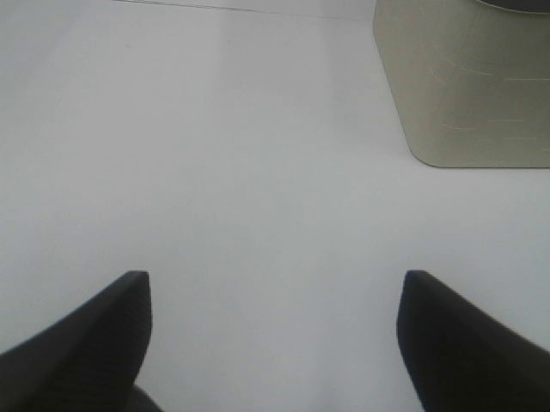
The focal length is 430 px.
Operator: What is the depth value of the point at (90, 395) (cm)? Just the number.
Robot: 8.4
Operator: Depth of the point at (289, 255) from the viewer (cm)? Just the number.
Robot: 38.2
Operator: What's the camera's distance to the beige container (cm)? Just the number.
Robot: 37.7
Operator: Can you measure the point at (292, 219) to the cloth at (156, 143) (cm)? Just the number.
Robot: Cloth not found
